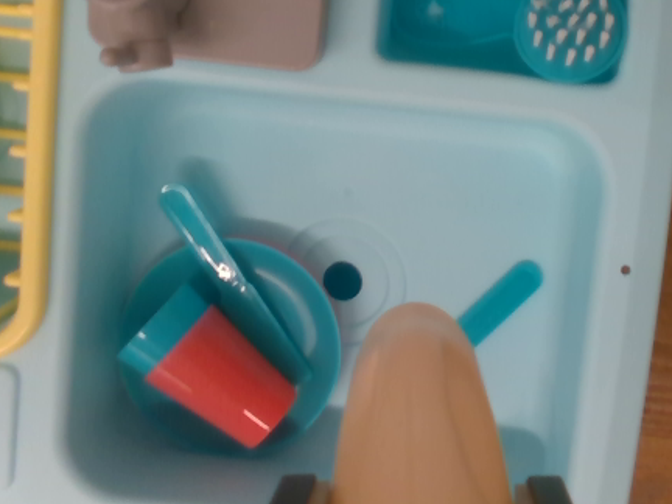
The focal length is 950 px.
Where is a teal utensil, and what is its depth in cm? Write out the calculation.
Location: (240, 301)
Endpoints: (162, 192), (301, 381)
Span in pixels = √((301 − 162)² + (381 − 192)²) = 235 px
Physical span ≈ 10.2 cm
Distance from the camera = focal length × physical span ÷ span in pixels = 950 × 10.2 ÷ 235 = 41.2 cm
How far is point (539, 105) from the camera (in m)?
0.356
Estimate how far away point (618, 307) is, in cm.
36.4
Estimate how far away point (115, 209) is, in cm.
40.0
